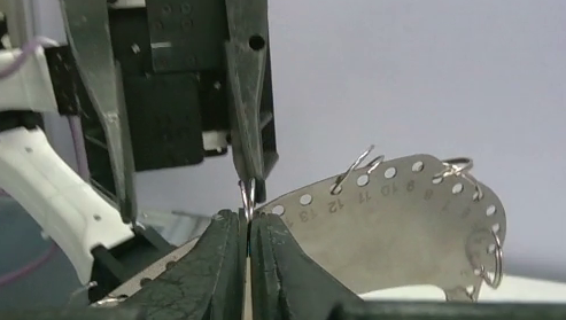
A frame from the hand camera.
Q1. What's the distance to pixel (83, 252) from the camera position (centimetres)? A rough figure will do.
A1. 46

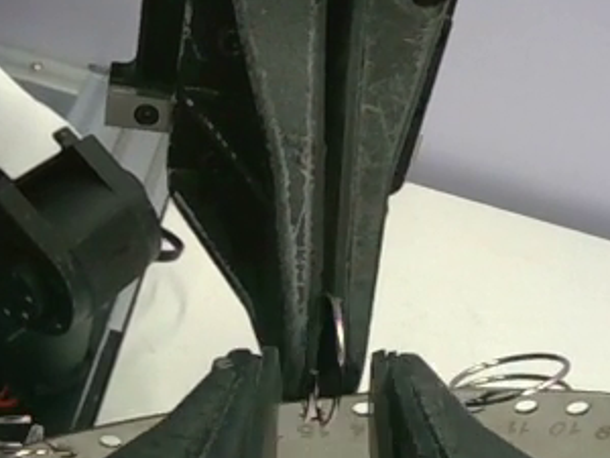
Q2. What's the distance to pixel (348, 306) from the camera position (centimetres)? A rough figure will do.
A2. 16

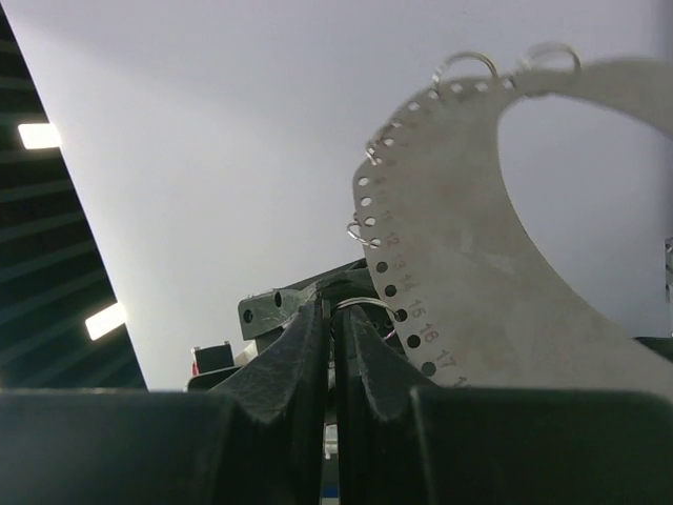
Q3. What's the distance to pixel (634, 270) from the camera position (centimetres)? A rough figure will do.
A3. 60

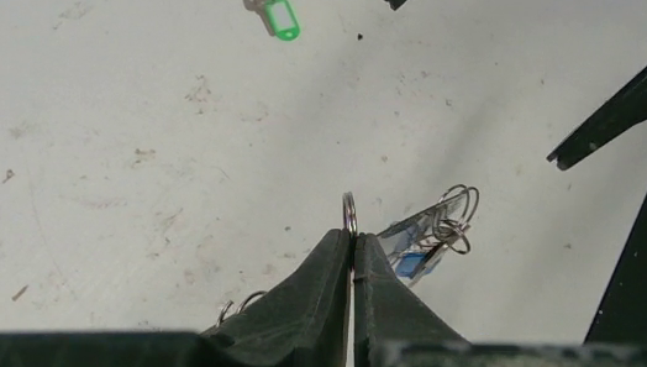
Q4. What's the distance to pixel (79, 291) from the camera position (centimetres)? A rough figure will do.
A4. 38

